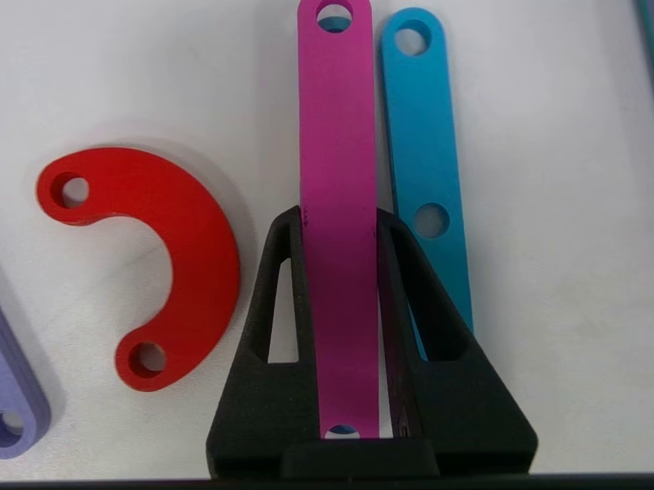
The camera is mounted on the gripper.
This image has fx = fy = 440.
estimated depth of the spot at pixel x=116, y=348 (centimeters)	12
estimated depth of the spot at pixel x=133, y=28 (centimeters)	12
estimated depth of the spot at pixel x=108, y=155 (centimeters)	12
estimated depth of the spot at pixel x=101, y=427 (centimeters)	12
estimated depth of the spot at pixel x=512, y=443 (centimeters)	7
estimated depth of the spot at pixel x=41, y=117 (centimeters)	12
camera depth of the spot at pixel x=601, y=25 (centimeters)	13
